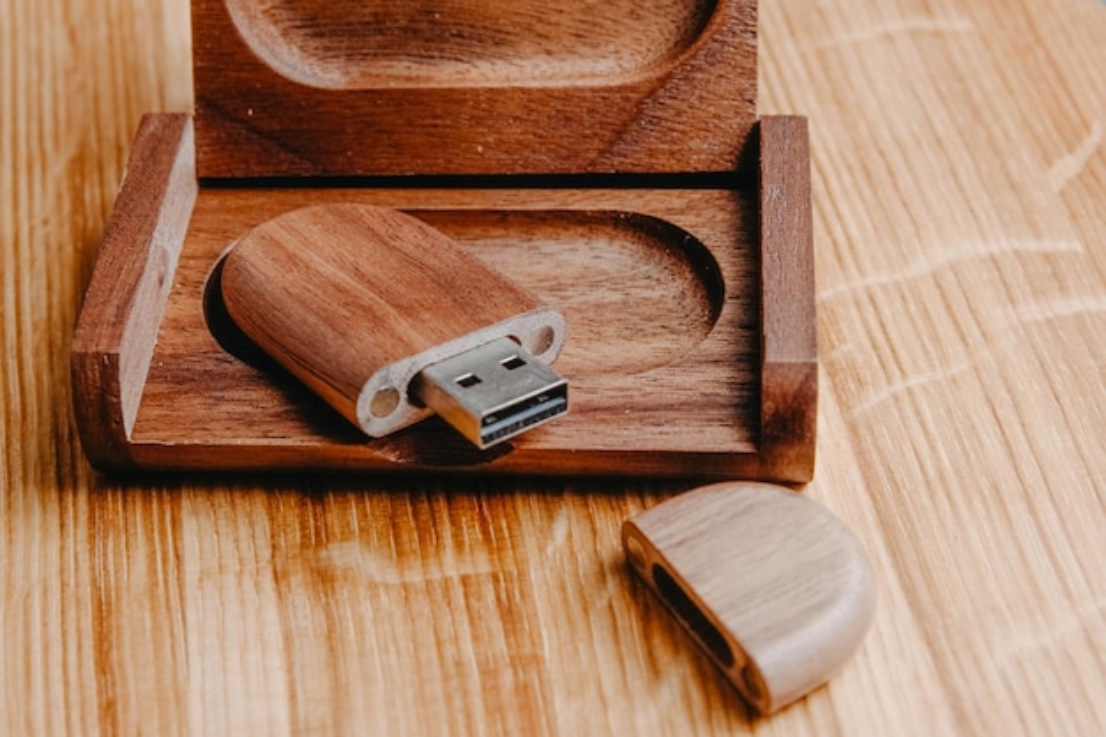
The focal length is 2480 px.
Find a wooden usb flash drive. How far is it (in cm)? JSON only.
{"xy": [394, 324], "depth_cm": 26.9}
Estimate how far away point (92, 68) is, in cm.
34.9
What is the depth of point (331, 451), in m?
0.269
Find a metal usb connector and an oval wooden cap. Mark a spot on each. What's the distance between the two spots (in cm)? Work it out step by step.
Metal usb connector: pixel (492, 391), depth ≈ 26.2 cm
Oval wooden cap: pixel (758, 584), depth ≈ 25.0 cm
Offset across the image ≈ 3.3 cm
Depth offset = 26.2 − 25.0 = 1.2 cm
Total distance = √(offset across the image² + depth offset²) = √(3.3² + 1.2²) = 3.5 cm
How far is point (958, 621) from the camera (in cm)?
25.9
